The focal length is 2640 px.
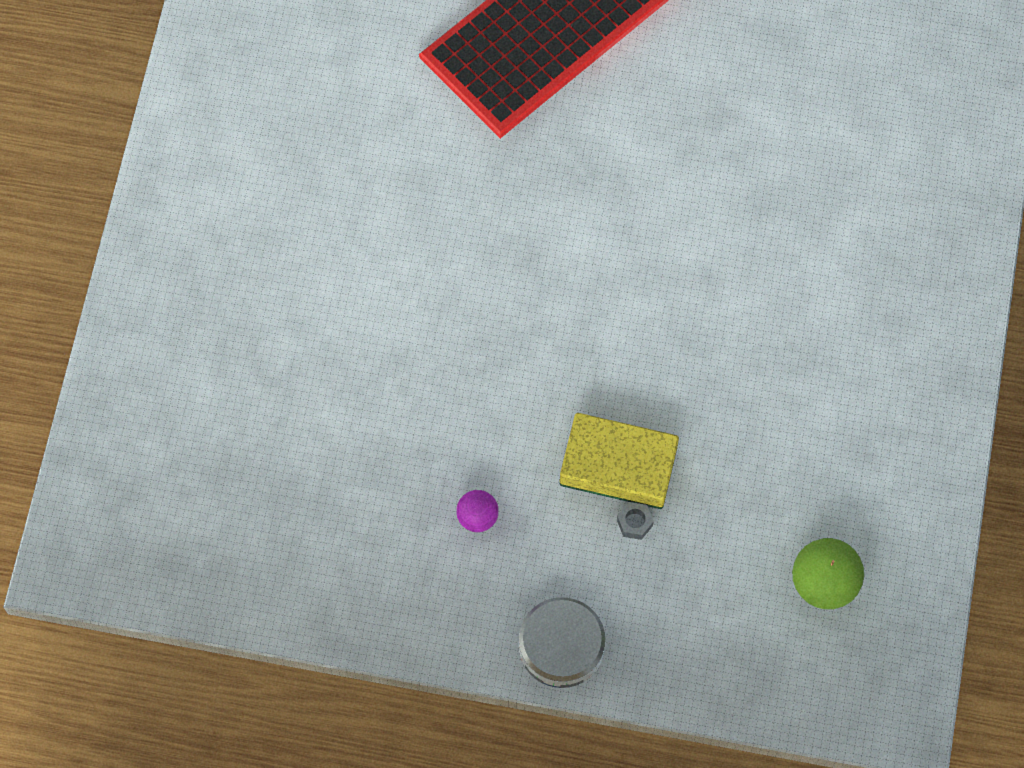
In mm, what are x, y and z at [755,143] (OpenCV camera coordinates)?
(259, -256, 2812)

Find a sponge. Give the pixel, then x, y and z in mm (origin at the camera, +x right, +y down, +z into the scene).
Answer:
(618, 460), at (107, 77, 2651)

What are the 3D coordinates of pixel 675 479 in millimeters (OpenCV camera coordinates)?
(166, 97, 2680)

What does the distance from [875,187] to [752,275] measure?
0.549 ft

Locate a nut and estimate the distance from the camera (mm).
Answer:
[639,511], 2657 mm

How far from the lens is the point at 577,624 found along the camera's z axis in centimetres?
259.1

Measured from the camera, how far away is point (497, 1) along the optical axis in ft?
9.369

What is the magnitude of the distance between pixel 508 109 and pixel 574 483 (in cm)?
42.5

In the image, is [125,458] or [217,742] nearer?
[125,458]

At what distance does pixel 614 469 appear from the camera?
2.648m

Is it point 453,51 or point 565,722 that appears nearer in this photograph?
point 453,51

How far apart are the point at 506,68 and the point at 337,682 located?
1045 mm

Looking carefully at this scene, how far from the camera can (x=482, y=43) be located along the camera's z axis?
2.835 metres

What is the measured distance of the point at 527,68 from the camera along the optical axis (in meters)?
2.824

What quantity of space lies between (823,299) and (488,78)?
1.407 ft

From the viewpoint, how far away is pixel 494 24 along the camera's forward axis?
2843mm

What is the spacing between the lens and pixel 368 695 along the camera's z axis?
3.523 metres

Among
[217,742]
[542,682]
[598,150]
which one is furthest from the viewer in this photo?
[217,742]

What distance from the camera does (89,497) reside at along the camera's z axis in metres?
2.673
